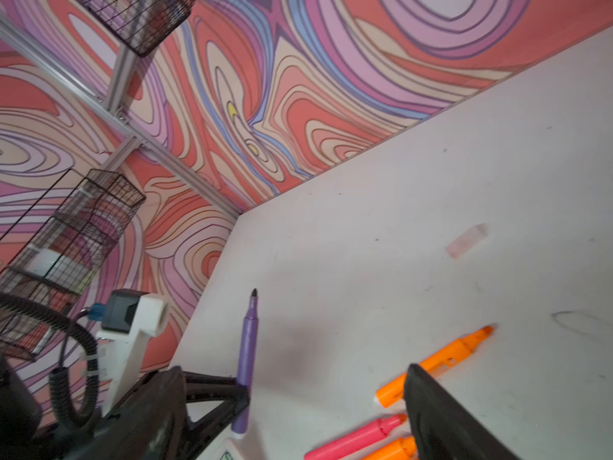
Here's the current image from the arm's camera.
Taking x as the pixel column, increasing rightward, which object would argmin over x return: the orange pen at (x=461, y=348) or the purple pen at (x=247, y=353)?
The purple pen.

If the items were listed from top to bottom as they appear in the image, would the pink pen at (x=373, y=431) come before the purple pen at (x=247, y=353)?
No.

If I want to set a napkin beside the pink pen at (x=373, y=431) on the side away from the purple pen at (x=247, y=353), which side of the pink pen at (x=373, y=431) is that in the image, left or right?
Right.

